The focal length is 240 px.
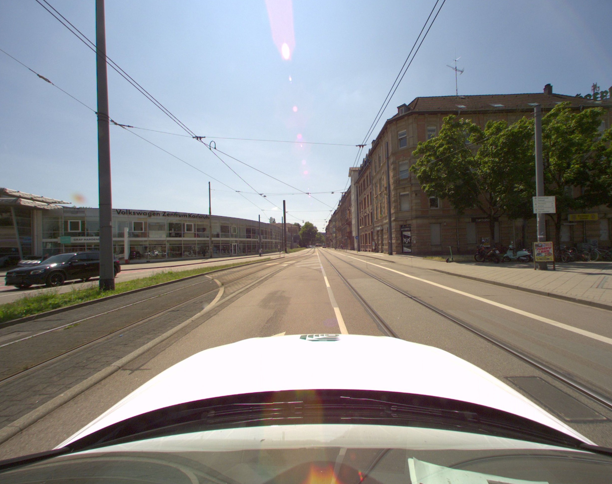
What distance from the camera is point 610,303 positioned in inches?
199

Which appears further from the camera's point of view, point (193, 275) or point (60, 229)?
point (60, 229)

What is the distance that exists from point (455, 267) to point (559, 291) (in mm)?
6983

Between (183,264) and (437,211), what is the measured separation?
95.1 feet

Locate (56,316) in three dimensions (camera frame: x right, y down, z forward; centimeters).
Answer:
(-585, 172, 593)

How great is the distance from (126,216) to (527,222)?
161ft

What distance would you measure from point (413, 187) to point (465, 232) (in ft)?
24.4

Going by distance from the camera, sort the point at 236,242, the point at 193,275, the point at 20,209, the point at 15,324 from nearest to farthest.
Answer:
the point at 15,324 < the point at 193,275 < the point at 20,209 < the point at 236,242

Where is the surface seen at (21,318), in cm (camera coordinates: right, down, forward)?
(-613, 163, 549)

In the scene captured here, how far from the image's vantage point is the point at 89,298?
24.3ft

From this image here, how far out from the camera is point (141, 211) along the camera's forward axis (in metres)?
34.8

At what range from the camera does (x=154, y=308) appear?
21.1 feet

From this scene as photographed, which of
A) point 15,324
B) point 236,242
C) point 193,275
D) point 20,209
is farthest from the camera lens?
point 236,242

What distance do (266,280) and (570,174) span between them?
2261cm

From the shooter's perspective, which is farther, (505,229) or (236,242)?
(236,242)

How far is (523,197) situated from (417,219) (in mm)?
9468

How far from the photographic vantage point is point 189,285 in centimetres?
1025

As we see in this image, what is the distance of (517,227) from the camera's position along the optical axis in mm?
25494

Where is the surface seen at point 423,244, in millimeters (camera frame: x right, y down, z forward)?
(12780, 305, 25554)

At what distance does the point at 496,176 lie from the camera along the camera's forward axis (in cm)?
1609

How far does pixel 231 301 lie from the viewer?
6.77 meters

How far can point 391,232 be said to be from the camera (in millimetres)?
28549

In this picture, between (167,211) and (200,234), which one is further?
(200,234)
